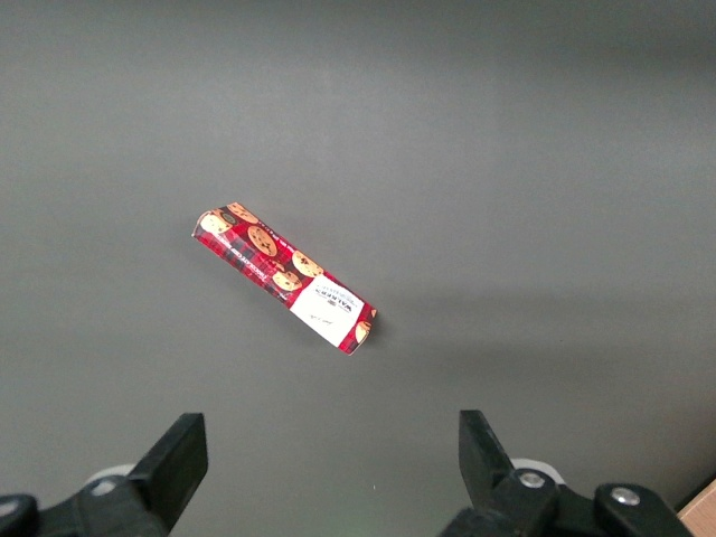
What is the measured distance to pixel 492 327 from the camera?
1.939 ft

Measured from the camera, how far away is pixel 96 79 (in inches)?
20.59

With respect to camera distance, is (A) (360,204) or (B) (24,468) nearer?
(A) (360,204)

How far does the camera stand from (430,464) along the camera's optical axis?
0.64 metres

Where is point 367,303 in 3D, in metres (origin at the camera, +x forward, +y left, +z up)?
(0.573, -0.008, -0.039)

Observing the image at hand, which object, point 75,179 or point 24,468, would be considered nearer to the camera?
point 75,179

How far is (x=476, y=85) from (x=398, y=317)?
30.7cm

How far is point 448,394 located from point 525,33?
1.551 feet

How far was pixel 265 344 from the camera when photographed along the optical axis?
0.59 m

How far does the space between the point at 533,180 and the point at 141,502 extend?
55.3 cm

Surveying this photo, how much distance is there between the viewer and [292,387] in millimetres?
608

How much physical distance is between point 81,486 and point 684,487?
3.007ft

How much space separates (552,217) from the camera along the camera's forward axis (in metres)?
0.56

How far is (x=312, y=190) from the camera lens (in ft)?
1.81

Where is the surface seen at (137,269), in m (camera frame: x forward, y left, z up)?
(0.570, 0.295, 0.007)

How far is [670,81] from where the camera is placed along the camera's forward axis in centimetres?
52.3

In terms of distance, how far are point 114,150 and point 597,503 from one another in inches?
23.98

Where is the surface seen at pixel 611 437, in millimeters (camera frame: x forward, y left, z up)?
(628, -365, -239)

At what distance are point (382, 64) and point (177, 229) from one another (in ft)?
1.08

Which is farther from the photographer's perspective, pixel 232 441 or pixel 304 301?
pixel 232 441

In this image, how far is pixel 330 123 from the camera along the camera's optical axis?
1.754 feet
